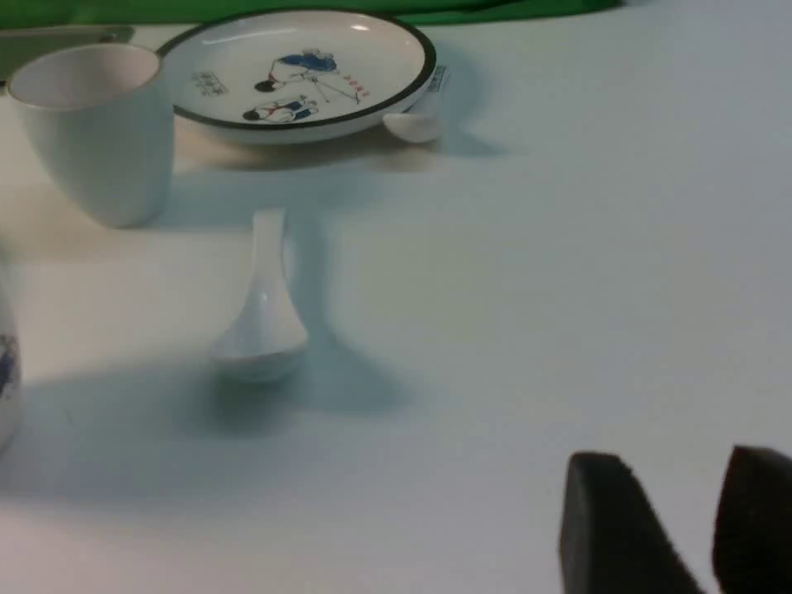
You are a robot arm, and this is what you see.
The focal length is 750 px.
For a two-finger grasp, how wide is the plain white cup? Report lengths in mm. 65 mm
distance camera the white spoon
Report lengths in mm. 343 mm
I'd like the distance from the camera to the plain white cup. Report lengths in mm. 345 mm
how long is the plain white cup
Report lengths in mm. 93 mm
